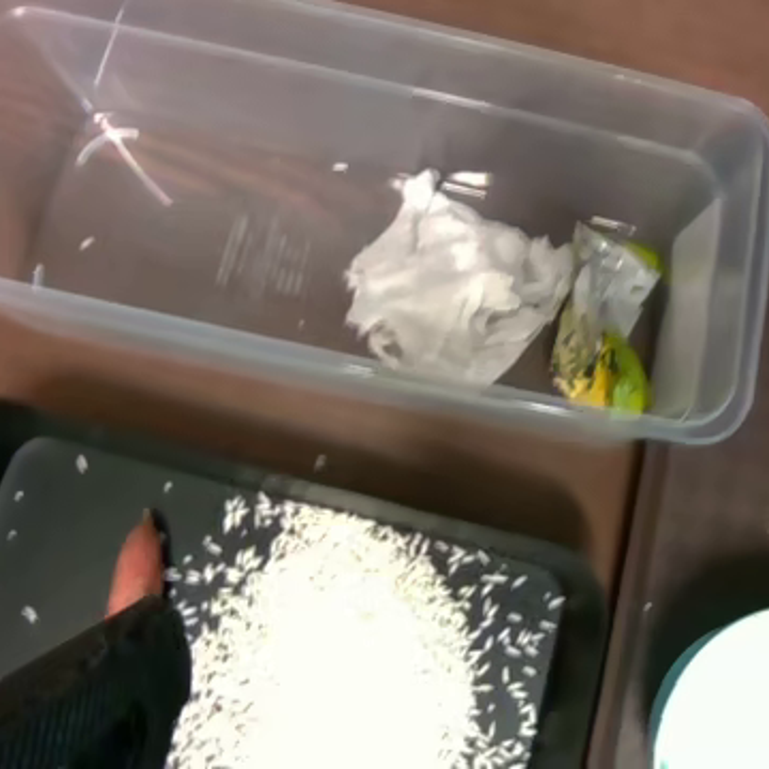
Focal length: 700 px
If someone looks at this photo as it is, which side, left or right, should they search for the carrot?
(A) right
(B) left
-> (B) left
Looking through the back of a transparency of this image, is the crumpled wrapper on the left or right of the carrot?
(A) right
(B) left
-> (B) left
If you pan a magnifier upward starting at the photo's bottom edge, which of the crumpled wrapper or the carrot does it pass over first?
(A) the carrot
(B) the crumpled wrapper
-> (A) the carrot
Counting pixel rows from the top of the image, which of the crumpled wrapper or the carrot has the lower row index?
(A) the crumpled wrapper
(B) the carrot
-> (A) the crumpled wrapper
